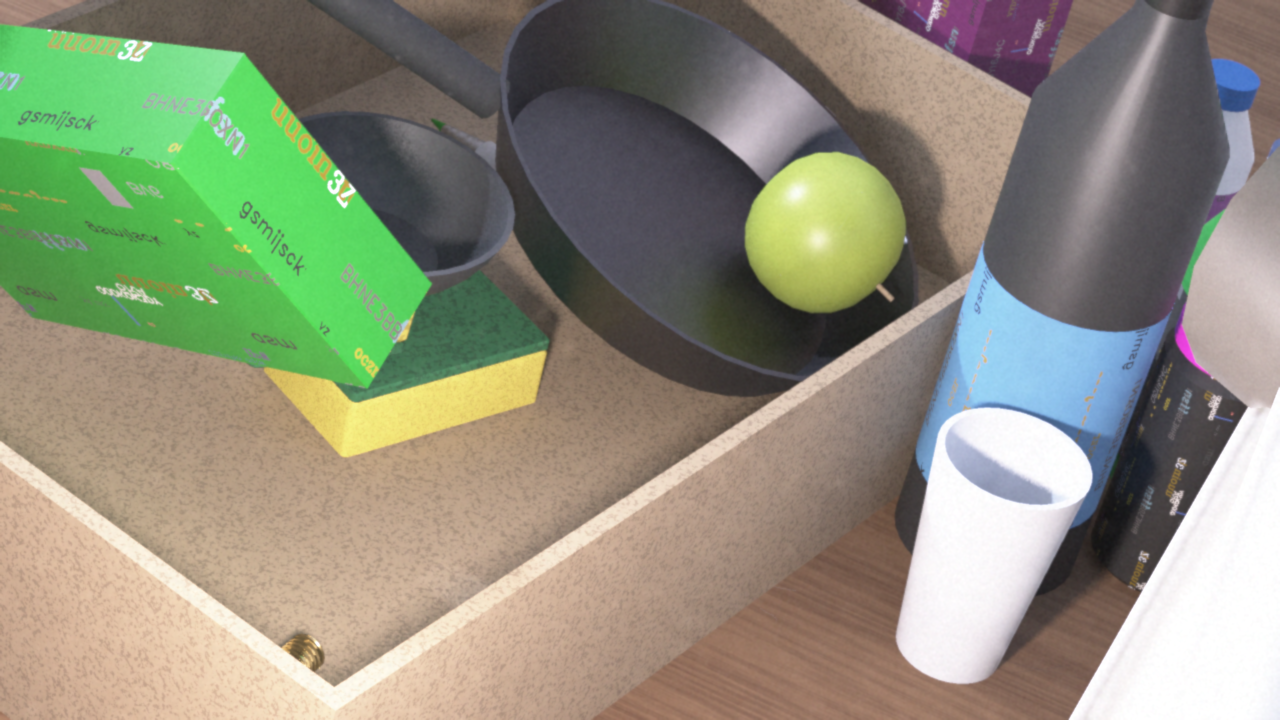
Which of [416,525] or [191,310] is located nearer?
[191,310]

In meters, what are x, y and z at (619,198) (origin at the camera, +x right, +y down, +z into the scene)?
(-0.010, -0.078, 1.473)

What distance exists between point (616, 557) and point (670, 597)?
0.247 feet

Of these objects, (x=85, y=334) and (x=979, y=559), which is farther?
(x=85, y=334)

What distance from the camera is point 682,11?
5.016 feet

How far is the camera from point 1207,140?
1.276 metres

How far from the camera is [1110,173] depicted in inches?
49.90

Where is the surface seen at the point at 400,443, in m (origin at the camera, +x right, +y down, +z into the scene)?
(-0.110, 0.038, 1.398)

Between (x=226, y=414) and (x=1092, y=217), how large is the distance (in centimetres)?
40.3

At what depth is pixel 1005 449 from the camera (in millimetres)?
1337

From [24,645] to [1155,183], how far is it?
0.498 meters

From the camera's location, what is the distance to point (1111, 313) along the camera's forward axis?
1308 millimetres

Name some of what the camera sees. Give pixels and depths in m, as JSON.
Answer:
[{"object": "box", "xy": [188, 210], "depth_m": 1.155}, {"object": "pan", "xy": [649, 179], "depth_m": 1.497}]

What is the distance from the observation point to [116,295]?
127.4cm

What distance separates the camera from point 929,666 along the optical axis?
1345 mm

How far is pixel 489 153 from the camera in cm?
157.6

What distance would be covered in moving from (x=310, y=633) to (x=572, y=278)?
0.693ft

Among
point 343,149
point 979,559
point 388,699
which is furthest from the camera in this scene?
point 343,149
